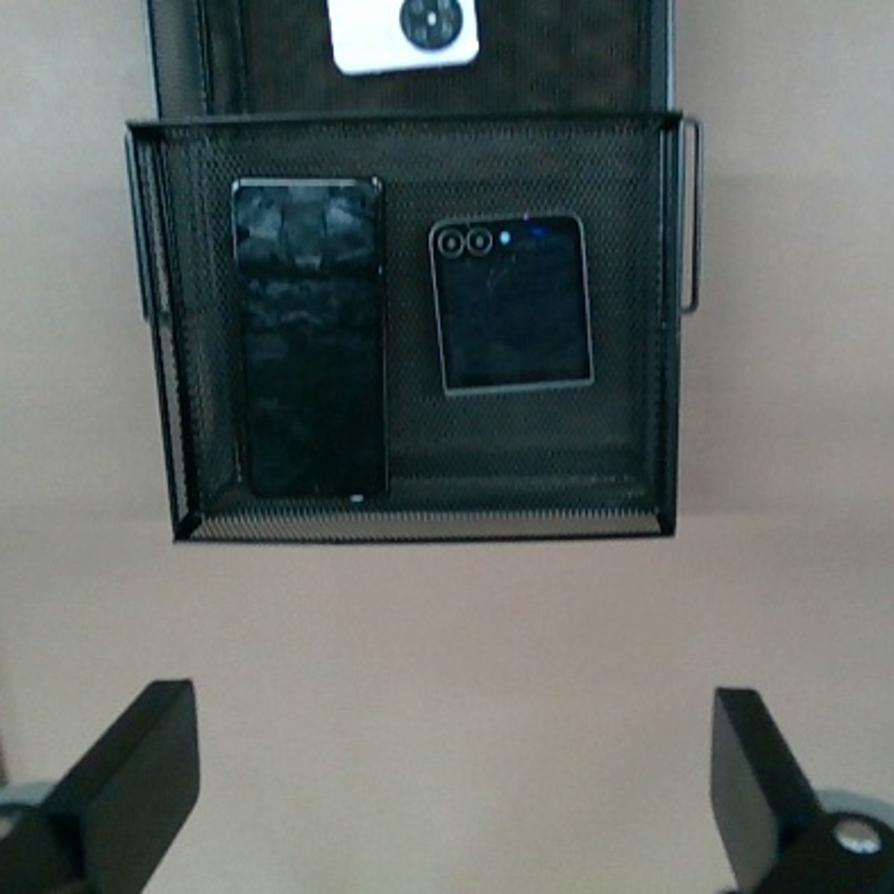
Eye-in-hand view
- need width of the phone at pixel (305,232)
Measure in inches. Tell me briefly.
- From the image, the width of the phone at pixel (305,232) is estimated at 2.7 inches.
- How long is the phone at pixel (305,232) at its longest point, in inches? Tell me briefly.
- The estimate for the length of the phone at pixel (305,232) is 6.0 inches.
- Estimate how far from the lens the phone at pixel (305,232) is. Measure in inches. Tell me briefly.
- The phone at pixel (305,232) is at a depth of 16.1 inches.
